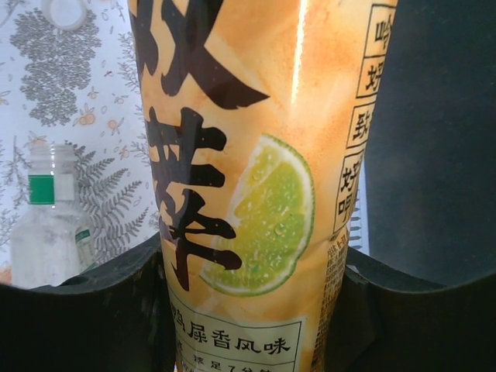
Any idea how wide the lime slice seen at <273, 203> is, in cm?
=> It's about 1.9 cm across.
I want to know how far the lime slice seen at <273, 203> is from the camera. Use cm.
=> Around 6.0 cm.
